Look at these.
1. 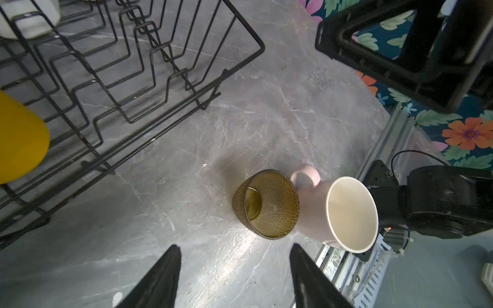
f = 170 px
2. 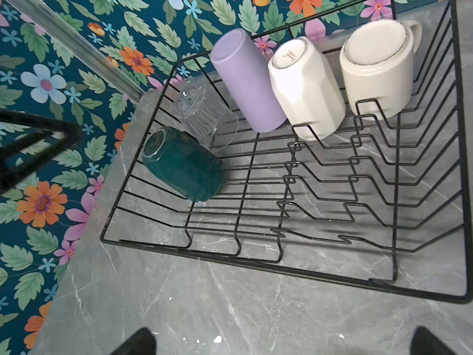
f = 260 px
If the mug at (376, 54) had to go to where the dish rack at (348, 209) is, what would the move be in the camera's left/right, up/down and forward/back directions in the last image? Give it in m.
Left: 0.014 m, then down: 0.165 m, then forward: 0.060 m
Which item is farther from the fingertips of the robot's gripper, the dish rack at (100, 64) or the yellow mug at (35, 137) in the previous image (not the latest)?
The dish rack
